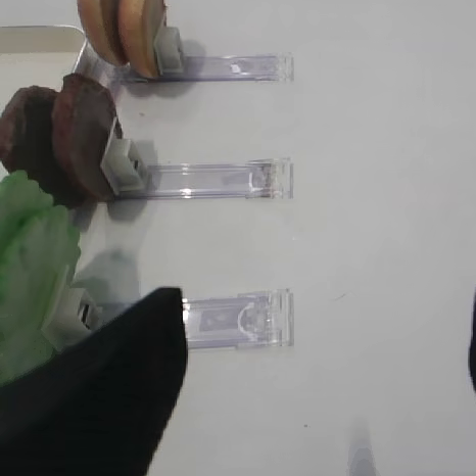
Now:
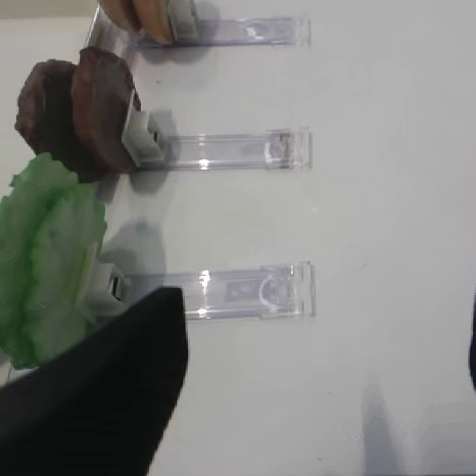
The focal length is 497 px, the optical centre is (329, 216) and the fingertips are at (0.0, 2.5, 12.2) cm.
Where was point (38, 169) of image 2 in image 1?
[12, 186]
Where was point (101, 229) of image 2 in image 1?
[74, 255]
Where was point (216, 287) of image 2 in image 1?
[191, 316]
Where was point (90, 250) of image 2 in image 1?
[61, 273]
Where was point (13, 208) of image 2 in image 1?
out of view
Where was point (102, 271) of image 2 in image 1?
[72, 296]
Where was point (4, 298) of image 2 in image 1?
out of view
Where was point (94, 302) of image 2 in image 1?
[61, 328]
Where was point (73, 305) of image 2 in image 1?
[38, 329]
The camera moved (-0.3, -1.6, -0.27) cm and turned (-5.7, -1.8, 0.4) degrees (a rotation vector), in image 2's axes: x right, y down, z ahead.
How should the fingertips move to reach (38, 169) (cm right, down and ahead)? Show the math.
Match in image 1: (12, 186)
Lens distortion: small
Corrected for the turn = (12, 186) rotated by (5.7, 1.8, -0.4) degrees = (30, 139)
Parallax in y = 139 − 169 = -30 px
Pixels from centre = 139 − 216 = -77 px
Depth = (focal length × move down − pixels from centre × move ahead) ÷ parallax = (497 × (-1.6) − (-77) × (-0.27)) ÷ (-30) = (-795.2 − 20.79) ÷ (-30) = -815.99 ÷ (-30) = 27.2 cm
Right of the camera = (x − centre x) × depth ÷ focal length = (38 − 329) × 27.2 ÷ 497 = -15.9 cm
Down from the camera = (y − centre y) × depth ÷ focal length = (169 − 216) × 27.2 ÷ 497 = -2.6 cm
From the fingertips = (right, down, depth) − fingertips = (-15.9, -2.6, 27.2) − (0.0, 2.5, 12.2) = (-15.9, -5.1, 15.0) cm
Would the fingertips close on that exact spot? no
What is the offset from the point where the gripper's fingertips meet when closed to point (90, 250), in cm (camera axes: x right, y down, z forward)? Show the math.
Match in image 1: (61, 273)
Lens distortion: small
Corrected for the turn = (61, 273) rotated by (5.7, 1.8, -0.4) degrees = (83, 225)
Parallax in y = 225 − 250 = -25 px
Pixels from centre = 225 − 216 = 9 px
Depth = (focal length × move down − pixels from centre × move ahead) ÷ parallax = (497 × (-1.6) − 9 × (-0.27)) ÷ (-25) = (-795.2 − (-2.43)) ÷ (-25) = -792.77 ÷ (-25) = 31.7 cm
Right of the camera = (x − centre x) × depth ÷ focal length = (90 − 329) × 31.7 ÷ 497 = -15.2 cm
Down from the camera = (y − centre y) × depth ÷ focal length = (250 − 216) × 31.7 ÷ 497 = 2.2 cm
From the fingertips = (right, down, depth) − fingertips = (-15.2, 2.2, 31.7) − (0.0, 2.5, 12.2) = (-15.2, -0.3, 19.5) cm
Would the fingertips close on that exact spot? no
